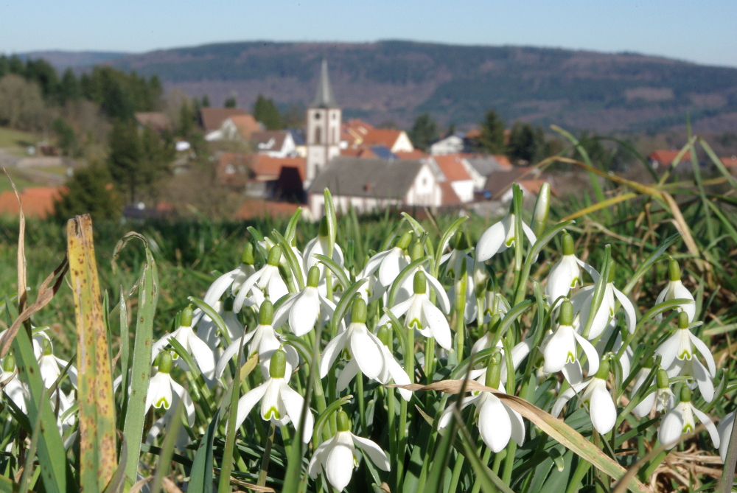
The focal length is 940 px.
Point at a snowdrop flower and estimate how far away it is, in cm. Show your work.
Position in the image: (492, 413)
Edge pixels: (491, 357), (503, 449)
Span in the image = √((503 − 491)² + (449 − 357)²) = 93 px
Physical span ≈ 3.4 cm
Depth = focal length × physical span / span in the image = 940 × 3.4 / 93 = 34.4 cm
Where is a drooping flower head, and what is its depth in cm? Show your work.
Position in the image: (676, 292)
Edge pixels: (671, 259), (689, 321)
Span in the image = √((689 − 671)² + (321 − 259)²) = 65 px
Physical span ≈ 2.4 cm
Depth = focal length × physical span / span in the image = 940 × 2.4 / 65 = 34.7 cm
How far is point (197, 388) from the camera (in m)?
0.346
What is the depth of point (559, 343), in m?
0.341
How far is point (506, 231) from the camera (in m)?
0.345
